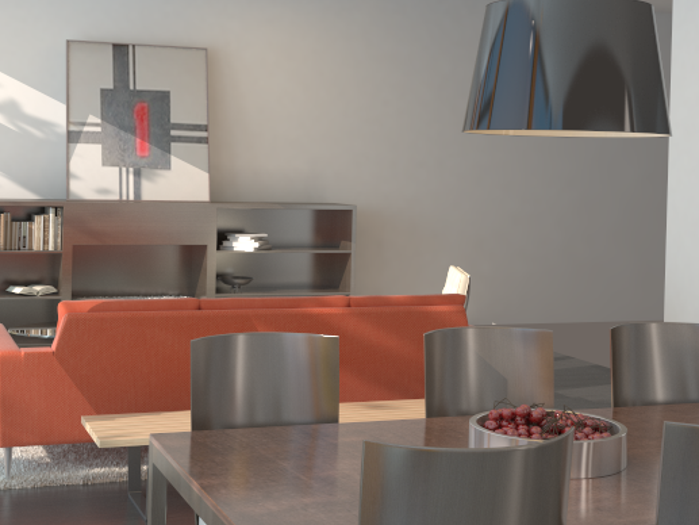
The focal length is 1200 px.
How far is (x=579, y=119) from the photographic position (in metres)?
2.99

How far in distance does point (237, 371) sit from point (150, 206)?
614 centimetres

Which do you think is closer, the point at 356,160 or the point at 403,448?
the point at 403,448

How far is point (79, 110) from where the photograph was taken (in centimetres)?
988

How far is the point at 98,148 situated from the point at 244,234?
1411mm

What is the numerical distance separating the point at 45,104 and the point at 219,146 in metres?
1.55

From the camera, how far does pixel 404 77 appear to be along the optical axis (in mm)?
11159

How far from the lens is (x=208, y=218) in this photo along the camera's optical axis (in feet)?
32.5

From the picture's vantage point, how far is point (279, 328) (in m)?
5.80

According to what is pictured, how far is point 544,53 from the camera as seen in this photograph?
3.02m

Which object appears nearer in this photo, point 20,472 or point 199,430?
point 199,430

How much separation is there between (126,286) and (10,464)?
13.9 feet

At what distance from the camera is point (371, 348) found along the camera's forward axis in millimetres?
6007

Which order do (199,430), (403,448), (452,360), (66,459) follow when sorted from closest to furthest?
(403,448), (199,430), (452,360), (66,459)

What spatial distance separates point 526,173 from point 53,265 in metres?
4.62

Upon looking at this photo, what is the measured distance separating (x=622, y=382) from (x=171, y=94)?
6708 millimetres

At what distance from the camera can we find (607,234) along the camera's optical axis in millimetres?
12095

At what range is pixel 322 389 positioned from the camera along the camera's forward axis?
3.79m

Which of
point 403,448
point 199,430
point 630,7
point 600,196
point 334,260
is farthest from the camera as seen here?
point 600,196

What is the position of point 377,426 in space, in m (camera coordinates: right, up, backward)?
(0.09, -0.50, -3.68)

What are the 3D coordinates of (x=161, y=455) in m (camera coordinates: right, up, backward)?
(-0.52, -0.53, -3.35)

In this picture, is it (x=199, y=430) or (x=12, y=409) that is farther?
(x=12, y=409)

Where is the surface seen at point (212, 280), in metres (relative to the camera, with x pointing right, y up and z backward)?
(-1.13, -0.15, -9.97)
